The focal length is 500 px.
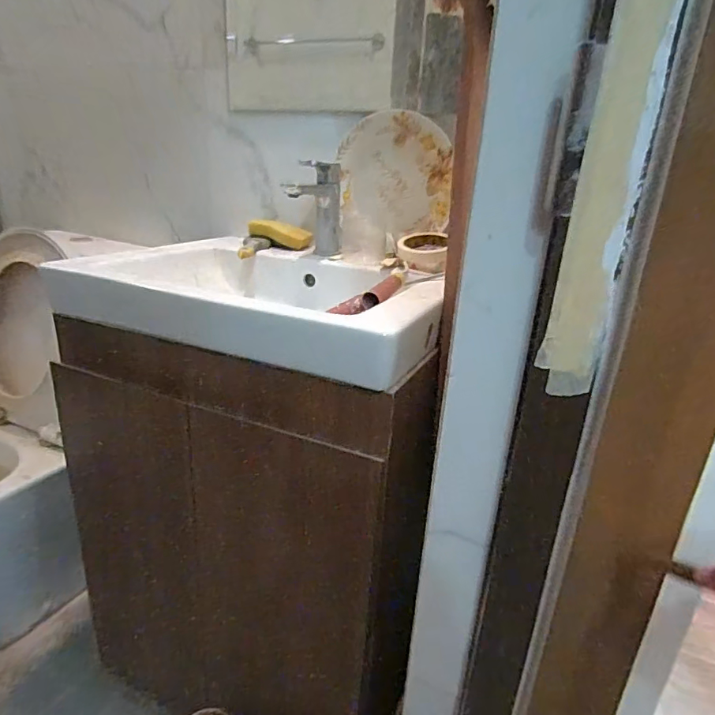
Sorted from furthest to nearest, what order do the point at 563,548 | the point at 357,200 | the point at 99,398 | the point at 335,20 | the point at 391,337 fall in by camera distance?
the point at 335,20
the point at 357,200
the point at 99,398
the point at 391,337
the point at 563,548

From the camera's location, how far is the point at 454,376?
0.359 metres

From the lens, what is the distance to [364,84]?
95.54 inches

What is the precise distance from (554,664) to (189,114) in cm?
114.6

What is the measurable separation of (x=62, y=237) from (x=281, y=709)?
1.121 m

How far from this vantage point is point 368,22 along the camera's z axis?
222.3 cm

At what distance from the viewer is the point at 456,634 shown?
436 millimetres

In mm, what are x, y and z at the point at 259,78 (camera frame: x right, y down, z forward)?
(-481, -1367, 2471)

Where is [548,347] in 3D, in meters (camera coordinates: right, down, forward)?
(0.117, -0.006, 0.310)

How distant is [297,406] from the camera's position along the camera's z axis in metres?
0.640

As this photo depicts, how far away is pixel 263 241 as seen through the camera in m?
0.958

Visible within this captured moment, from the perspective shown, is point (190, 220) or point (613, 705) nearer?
point (613, 705)

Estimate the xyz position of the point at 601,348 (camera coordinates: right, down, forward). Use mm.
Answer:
(144, -5, 298)

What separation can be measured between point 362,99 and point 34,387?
2.029m

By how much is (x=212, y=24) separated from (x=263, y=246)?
0.462 meters

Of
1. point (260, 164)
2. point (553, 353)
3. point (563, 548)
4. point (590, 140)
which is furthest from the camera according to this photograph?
point (260, 164)

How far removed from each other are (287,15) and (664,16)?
2.519m

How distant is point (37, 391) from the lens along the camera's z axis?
1.112 metres

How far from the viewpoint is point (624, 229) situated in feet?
0.899

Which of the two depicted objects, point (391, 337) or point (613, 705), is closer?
point (613, 705)

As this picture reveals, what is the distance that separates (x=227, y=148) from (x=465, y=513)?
0.951 m

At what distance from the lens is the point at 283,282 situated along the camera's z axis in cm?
91.0
